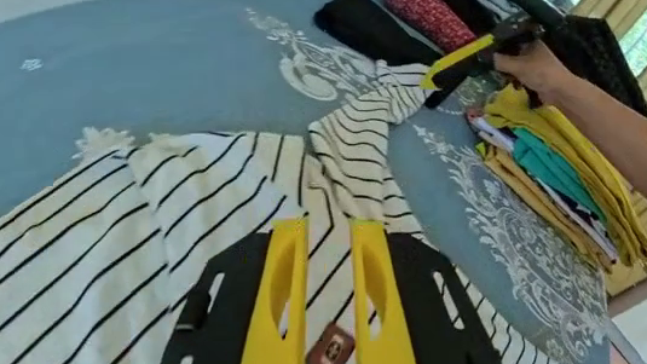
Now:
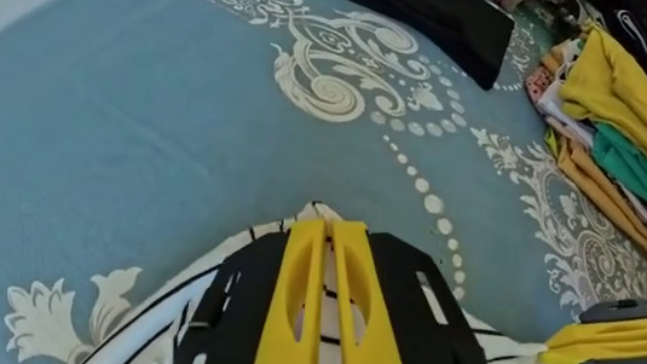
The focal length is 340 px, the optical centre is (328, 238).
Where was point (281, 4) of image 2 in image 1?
[288, 32]
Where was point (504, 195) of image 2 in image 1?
[435, 167]
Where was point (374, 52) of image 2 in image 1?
[349, 71]
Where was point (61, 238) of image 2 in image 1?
[132, 111]
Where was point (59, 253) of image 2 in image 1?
[130, 117]
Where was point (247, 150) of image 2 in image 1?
[258, 99]
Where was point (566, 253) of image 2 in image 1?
[487, 214]
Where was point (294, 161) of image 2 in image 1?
[287, 111]
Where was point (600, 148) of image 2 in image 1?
[520, 150]
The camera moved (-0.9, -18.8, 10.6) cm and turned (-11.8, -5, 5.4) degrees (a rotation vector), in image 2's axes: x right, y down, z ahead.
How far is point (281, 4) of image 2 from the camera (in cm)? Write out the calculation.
Same point in image 1: (288, 32)
Lens distortion: too large to triangulate
Depth ≈ 39.6 cm
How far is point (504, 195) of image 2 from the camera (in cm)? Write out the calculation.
Same point in image 1: (435, 167)
Lens distortion: too large to triangulate
Depth ≈ 37.1 cm
